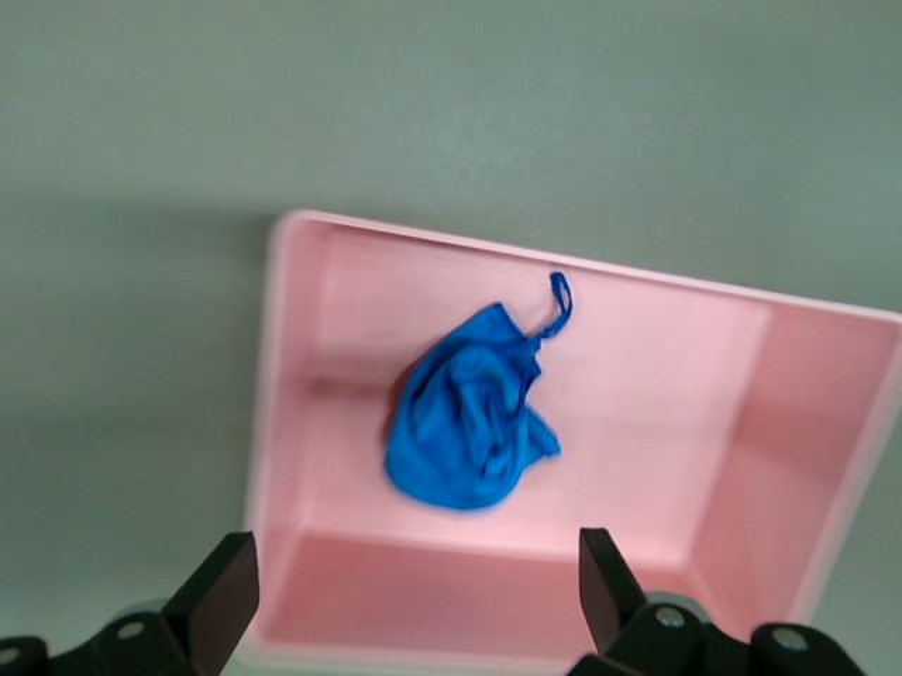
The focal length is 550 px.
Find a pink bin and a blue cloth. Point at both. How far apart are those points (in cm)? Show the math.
Pink bin: pixel (722, 414), depth: about 38.1 cm
Blue cloth: pixel (465, 437), depth: about 32.4 cm
Gap in the image plane: about 18.2 cm
Depth gap = 38.1 - 32.4 = 5.7 cm
Straight-line distance = sqrt(gap in the image plane^2 + depth gap^2) = sqrt(18.2^2 + 5.7^2) = 19.1 cm
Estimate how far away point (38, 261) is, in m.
0.314
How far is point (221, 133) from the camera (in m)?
0.305
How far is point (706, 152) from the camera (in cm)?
33.0
